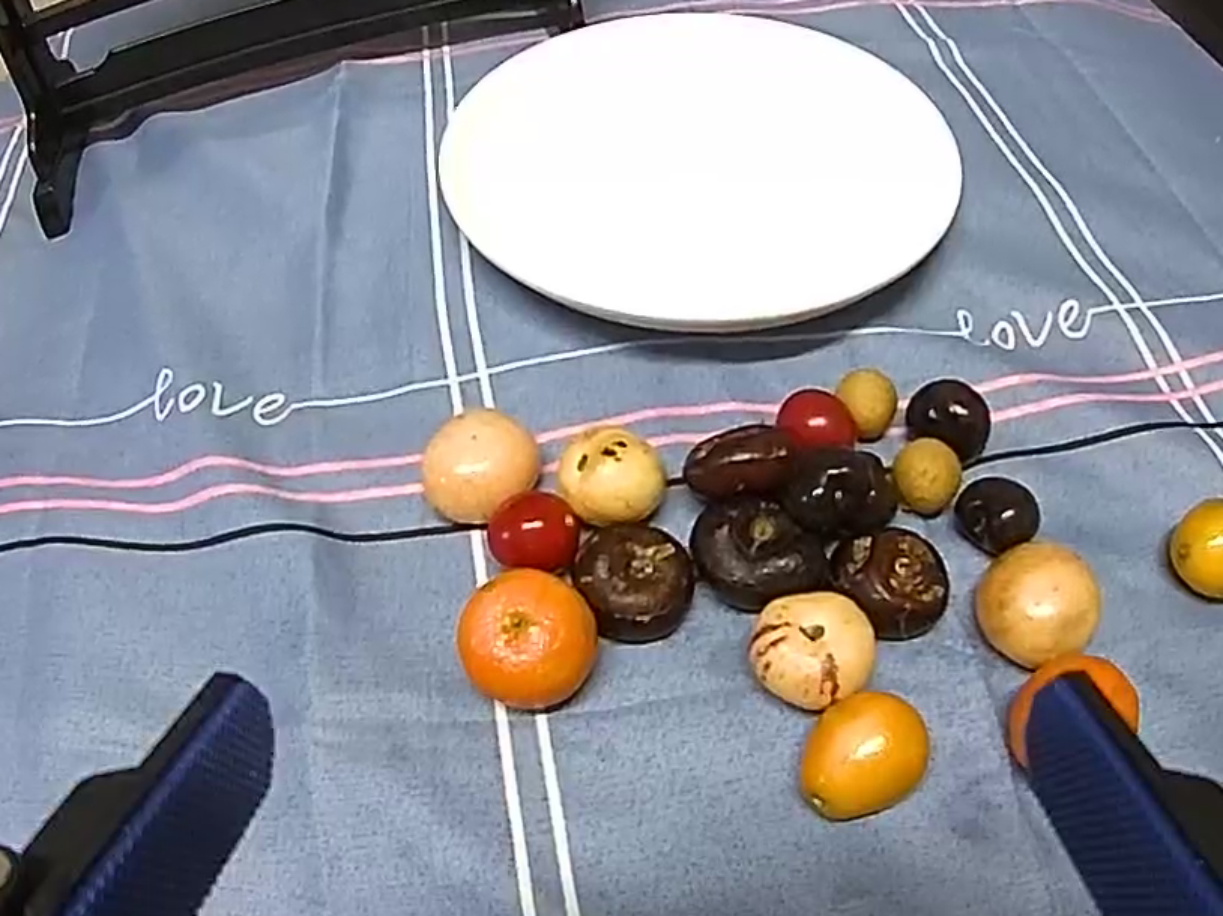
Q1. Quick check: width of the dark fruit at [891, 575]?
(1) 4.1 cm
(2) 6.7 cm
A1. (1) 4.1 cm

Q2. how wide is the orange at [525, 637], more than 2 cm?
(1) Yes
(2) No
A2. (1) Yes

Q3. What distance separates the orange at [525, 637] from the dark fruit at [891, 575]?
(1) 8.8 cm
(2) 12.7 cm
(3) 6.1 cm
(4) 4.2 cm
A3. (2) 12.7 cm

Q4. Depth-wise, the dark fruit at [891, 575] or the white plate: which comes first?
(1) the dark fruit
(2) the white plate
A4. (1) the dark fruit

